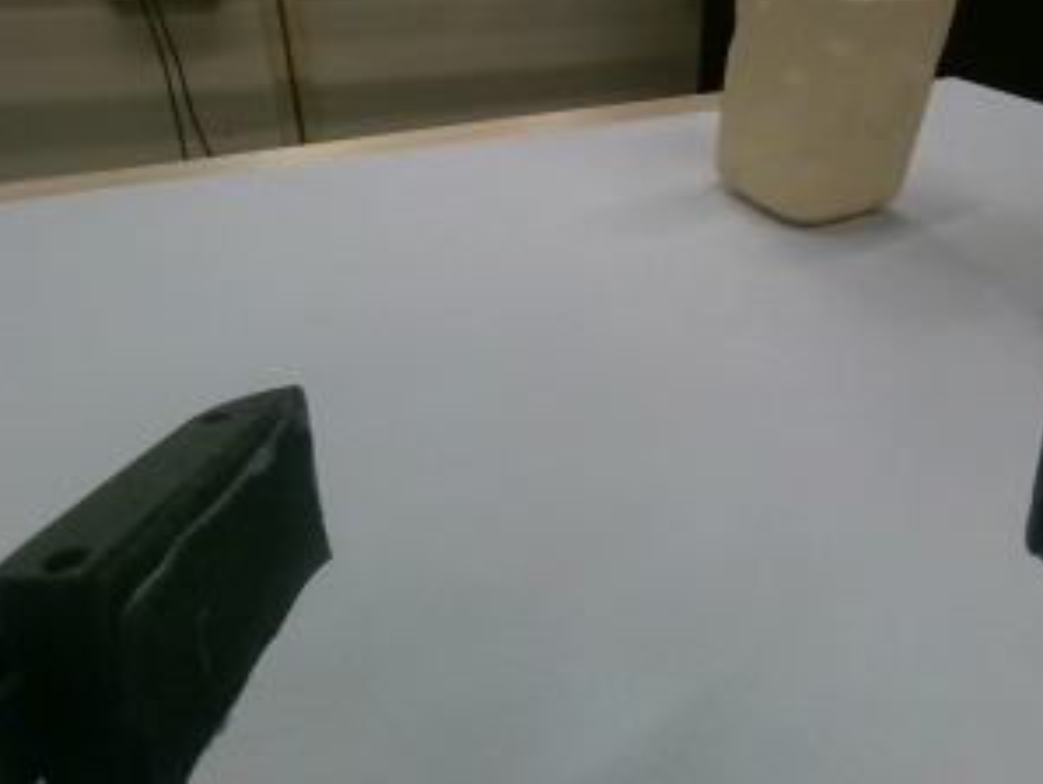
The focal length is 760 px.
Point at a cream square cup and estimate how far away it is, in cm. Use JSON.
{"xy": [838, 40], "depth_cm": 33.0}
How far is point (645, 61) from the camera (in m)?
1.742
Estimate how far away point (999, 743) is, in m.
0.165
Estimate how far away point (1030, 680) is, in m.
0.178
